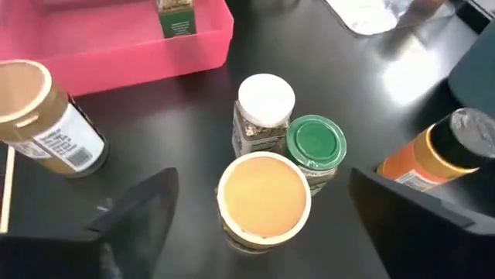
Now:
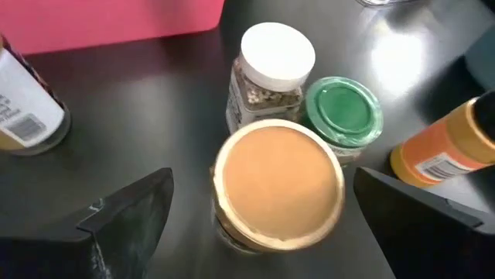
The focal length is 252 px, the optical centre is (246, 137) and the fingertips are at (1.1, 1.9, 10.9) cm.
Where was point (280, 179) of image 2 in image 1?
[264, 195]
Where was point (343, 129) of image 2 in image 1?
[314, 156]
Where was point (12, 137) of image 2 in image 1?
[69, 165]
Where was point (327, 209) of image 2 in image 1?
[297, 216]
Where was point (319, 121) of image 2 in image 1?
[295, 151]
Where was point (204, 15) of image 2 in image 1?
[213, 57]
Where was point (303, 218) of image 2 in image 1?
[280, 222]
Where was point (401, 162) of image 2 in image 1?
[384, 176]
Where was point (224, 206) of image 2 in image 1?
[223, 215]
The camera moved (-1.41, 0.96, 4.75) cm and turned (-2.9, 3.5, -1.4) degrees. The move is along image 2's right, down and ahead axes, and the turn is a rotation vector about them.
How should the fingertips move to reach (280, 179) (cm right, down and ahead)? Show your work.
Same point in image 1: (264, 195)
Lens distortion: small
Without the rotation = (264, 195) rotated by (2.9, -3.5, 1.4) degrees = (247, 182)
Parallax in x = 247 - 280 = -33 px
Pixels from centre = 247 - 246 = 1 px
Depth = (focal length * move right - pixels from centre * move ahead) / parallax = (252 * (-1.41) - 1 * 4.75) / (-33) = (-355.32 - 4.75) / (-33) = -360.07 / (-33) = 10.9 cm
Right of the camera = (x - centre x) * depth / focal length = (280 - 246) * 10.9 / 252 = 1.5 cm
Down from the camera = (y - centre y) * depth / focal length = (179 - 137) * 10.9 / 252 = 1.8 cm
Offset = (right, down, depth) - fingertips = (1.5, 1.8, 10.9) - (1.1, 1.9, 10.9) = (0.4, -0.1, 0.0) cm
Is that point where the fingertips would close? yes
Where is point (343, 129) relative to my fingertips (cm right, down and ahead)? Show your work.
Same point in image 1: (314, 156)
Lens distortion: small
Without the rotation = (314, 156) rotated by (2.9, -3.5, 1.4) degrees = (297, 144)
Parallax in x = 297 - 343 = -46 px
Pixels from centre = 297 - 246 = 51 px
Depth = (focal length * move right - pixels from centre * move ahead) / parallax = (252 * (-1.41) - 51 * 4.75) / (-46) = (-355.32 - 242.25) / (-46) = -597.57 / (-46) = 13.0 cm
Right of the camera = (x - centre x) * depth / focal length = (343 - 246) * 13.0 / 252 = 5.0 cm
Down from the camera = (y - centre y) * depth / focal length = (129 - 137) * 13.0 / 252 = -0.4 cm
Offset = (right, down, depth) - fingertips = (5.0, -0.4, 13.0) - (1.1, 1.9, 10.9) = (3.9, -2.3, 2.1) cm
Is that point where the fingertips would close? no
